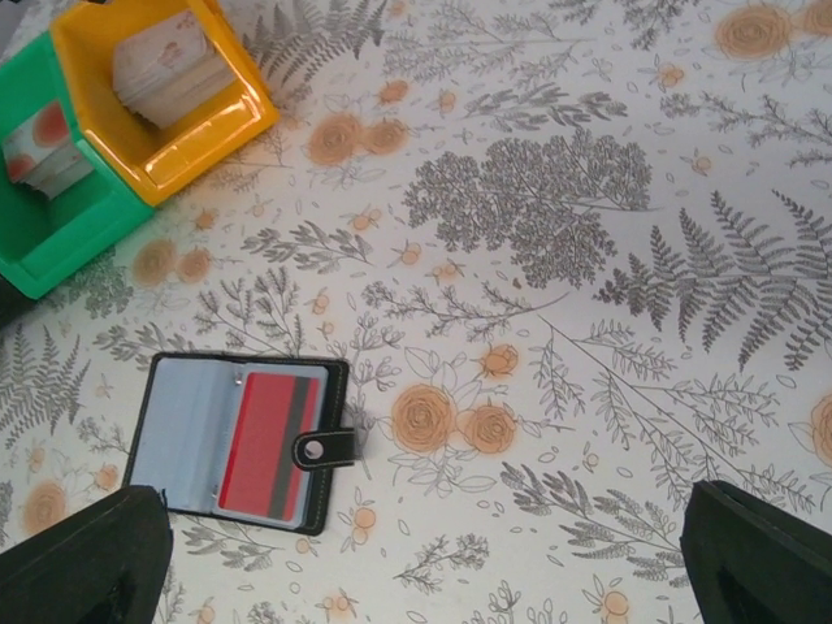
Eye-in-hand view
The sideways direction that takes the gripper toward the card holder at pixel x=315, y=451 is left.
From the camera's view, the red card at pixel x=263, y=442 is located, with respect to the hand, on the left.
